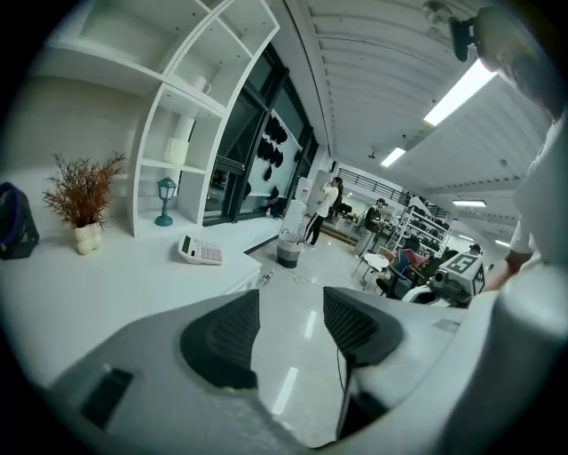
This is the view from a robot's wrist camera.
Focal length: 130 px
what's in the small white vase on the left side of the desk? a reddish-brown bushy plant
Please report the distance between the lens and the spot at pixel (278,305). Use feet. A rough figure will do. 4
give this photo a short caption gripper's view of a white desk in a busy workshop
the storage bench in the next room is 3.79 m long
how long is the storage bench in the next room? 3.79 m
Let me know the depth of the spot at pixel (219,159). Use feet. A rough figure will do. 4
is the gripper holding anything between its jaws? no, it's empty
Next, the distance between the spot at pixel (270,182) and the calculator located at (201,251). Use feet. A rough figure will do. 7
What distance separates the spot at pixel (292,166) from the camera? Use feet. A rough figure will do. 10
